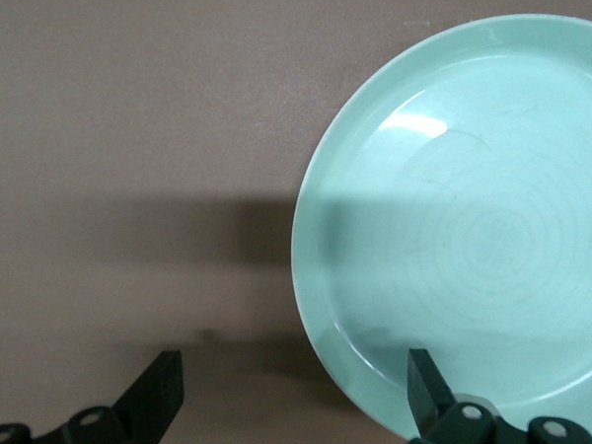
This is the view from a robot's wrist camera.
What translation of the gripper, in its own frame, lands the fingertips on the plate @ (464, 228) (centimetres)?
Answer: 7.4 to the right / 5.5 up / 0.8 forward
